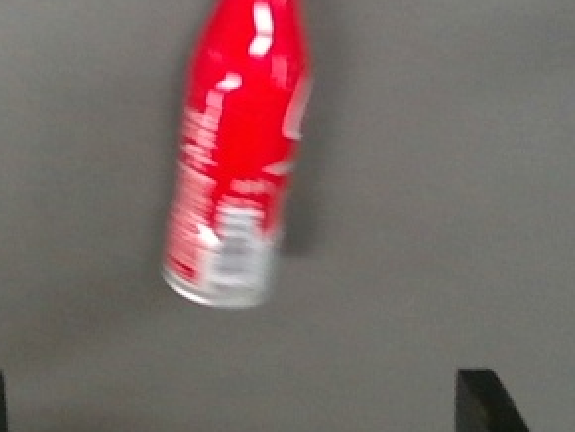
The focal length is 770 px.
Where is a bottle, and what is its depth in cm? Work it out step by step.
Position in the image: (250, 72)
Opposite edges: (187, 90), (304, 109)
Span in the image = sqrt((304 - 187)**2 + (109 - 90)**2) = 119 px
Real span ~ 5.3 cm
Depth = focal length * real span / span in the image = 770 * 5.3 / 119 = 34.3 cm
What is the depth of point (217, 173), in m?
0.34
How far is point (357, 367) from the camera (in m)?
0.43
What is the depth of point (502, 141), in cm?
38.5
